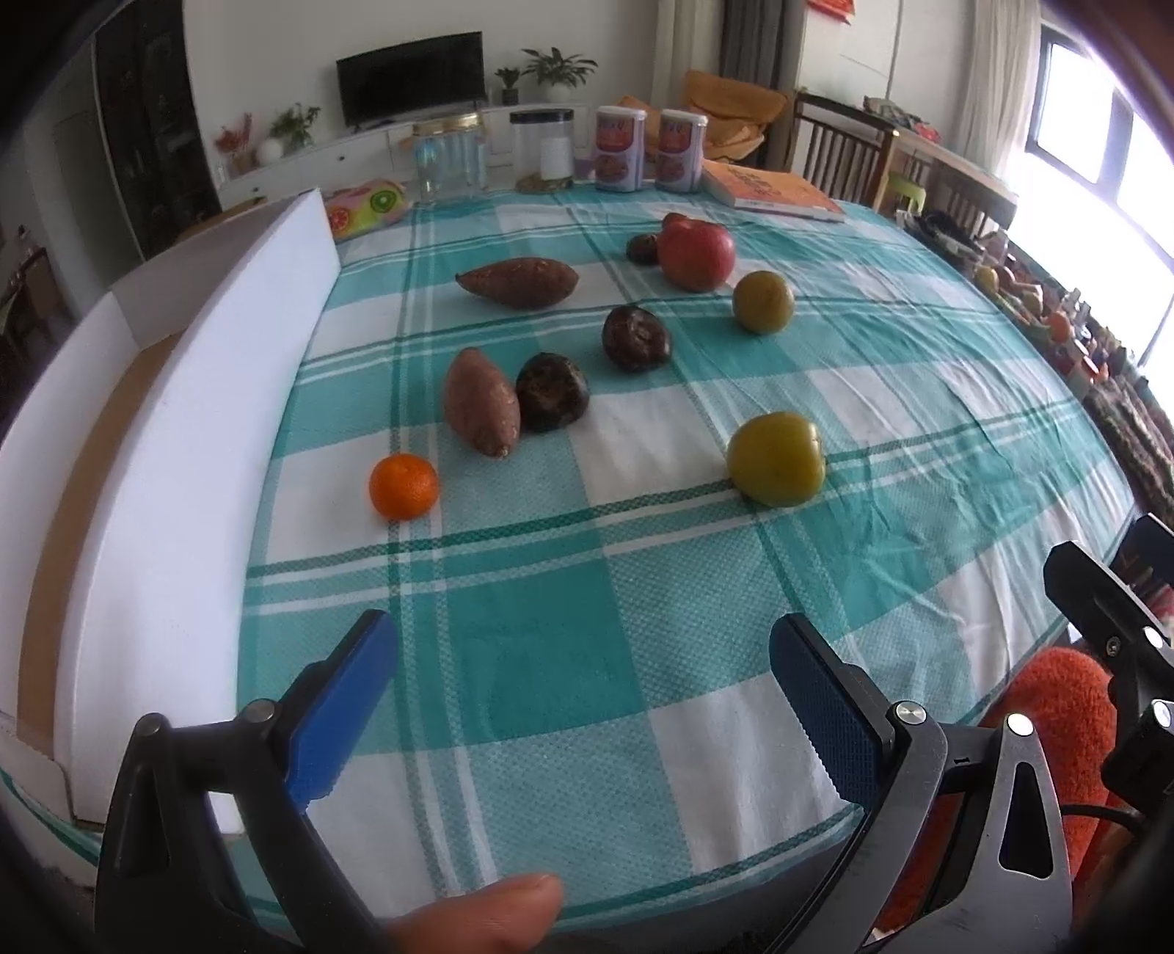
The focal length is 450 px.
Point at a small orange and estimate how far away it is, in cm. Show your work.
Pixel: (403, 486)
Edges: (392, 453), (414, 519)
Size in pixels = √((414 - 392)² + (519 - 453)²) = 70 px
True size ≈ 3.3 cm
Depth = focal length · true size / size in pixels = 450 · 3.3 / 70 = 21.2 cm
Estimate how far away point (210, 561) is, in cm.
15.9
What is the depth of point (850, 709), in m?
0.068
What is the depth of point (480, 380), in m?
0.223
